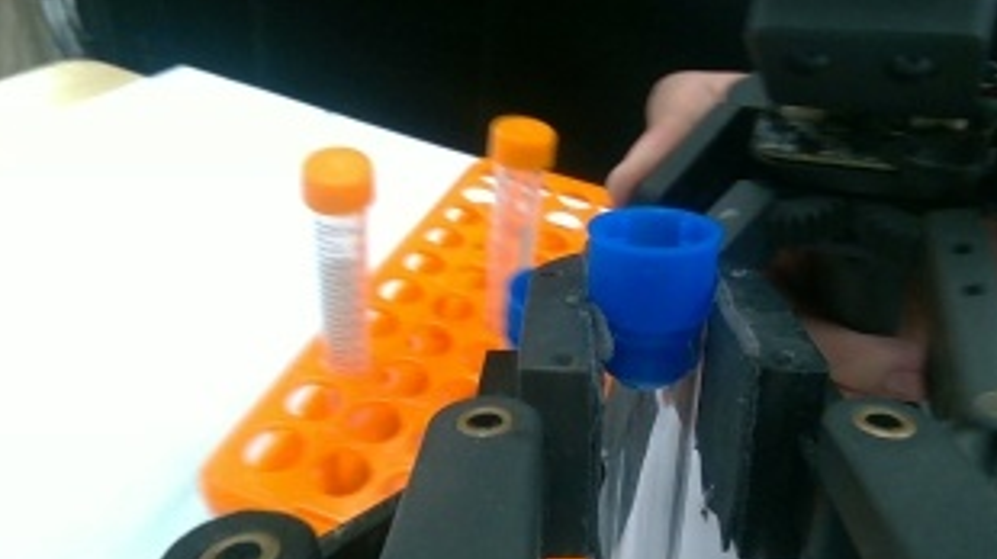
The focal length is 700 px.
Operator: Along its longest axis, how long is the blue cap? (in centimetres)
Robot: 2.7 cm
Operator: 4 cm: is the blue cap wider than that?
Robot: no
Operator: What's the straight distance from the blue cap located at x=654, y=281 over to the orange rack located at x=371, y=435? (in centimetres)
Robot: 17.0 cm
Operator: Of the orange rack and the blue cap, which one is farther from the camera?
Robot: the orange rack
